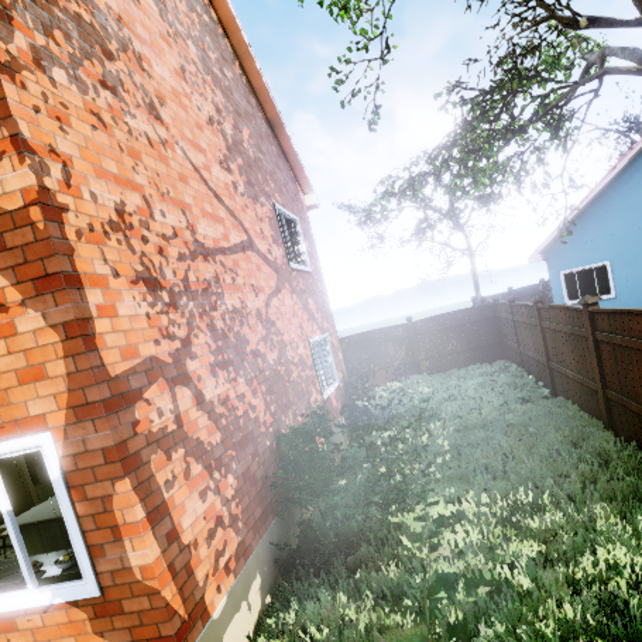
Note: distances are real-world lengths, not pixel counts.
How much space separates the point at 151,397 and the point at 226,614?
2.30 meters

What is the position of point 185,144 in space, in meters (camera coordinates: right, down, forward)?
(-1.73, -2.28, 6.43)

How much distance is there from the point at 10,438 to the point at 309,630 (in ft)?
10.9

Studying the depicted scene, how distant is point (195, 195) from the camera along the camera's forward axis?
20.7 ft

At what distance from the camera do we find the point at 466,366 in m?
17.2

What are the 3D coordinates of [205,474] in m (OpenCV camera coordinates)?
(-1.17, 1.61, 4.71)

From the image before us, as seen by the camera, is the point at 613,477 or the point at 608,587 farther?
the point at 613,477

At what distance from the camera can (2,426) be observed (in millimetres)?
3837

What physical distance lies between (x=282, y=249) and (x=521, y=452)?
6176mm

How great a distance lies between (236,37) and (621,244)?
14338 millimetres

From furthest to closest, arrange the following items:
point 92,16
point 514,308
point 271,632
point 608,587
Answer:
point 514,308, point 92,16, point 271,632, point 608,587

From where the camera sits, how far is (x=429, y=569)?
4854 millimetres

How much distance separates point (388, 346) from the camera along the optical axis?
17.8 m

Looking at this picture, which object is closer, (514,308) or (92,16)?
(92,16)

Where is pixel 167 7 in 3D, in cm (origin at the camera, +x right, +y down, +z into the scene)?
(-209, -434, 706)

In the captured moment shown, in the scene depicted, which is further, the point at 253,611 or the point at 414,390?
the point at 414,390

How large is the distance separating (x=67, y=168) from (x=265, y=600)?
16.0 feet

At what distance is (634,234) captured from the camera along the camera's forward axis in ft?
50.5

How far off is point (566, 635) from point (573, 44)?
14.6 meters

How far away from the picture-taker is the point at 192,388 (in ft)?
16.2

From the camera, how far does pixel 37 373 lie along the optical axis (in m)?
3.74

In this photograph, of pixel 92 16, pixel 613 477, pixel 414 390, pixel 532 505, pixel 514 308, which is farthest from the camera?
pixel 414 390

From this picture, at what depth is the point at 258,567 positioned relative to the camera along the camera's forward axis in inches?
206
